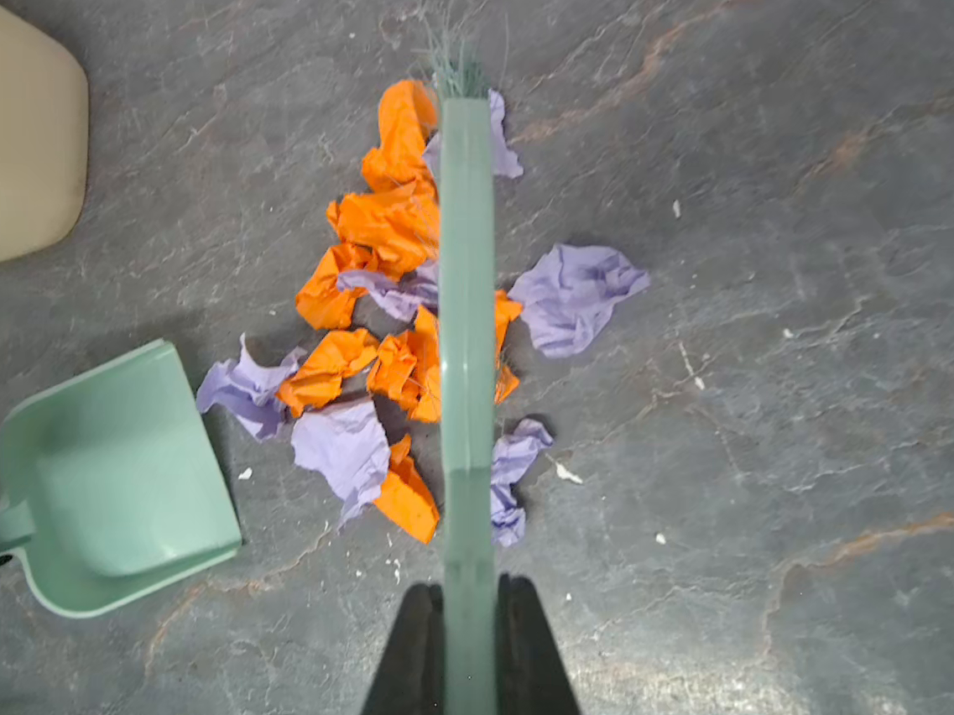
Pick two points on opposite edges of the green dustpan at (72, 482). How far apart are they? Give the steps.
Physical size ≈ 14.3 cm
Edge pixels: (34, 396), (125, 603)
Size in the image = √((125 − 34)² + (603 − 396)²) = 226 px
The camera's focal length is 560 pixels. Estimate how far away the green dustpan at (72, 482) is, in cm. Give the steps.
Distance = focal length × physical size / size in the image = 560 × 14.3 / 226 = 35.4 cm
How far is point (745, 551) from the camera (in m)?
0.28
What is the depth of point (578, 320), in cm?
32.1
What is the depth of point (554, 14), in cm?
35.6
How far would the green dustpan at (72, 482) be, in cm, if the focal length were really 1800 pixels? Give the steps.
Distance = focal length × physical size / size in the image = 1800 × 14.3 / 226 = 113.9 cm
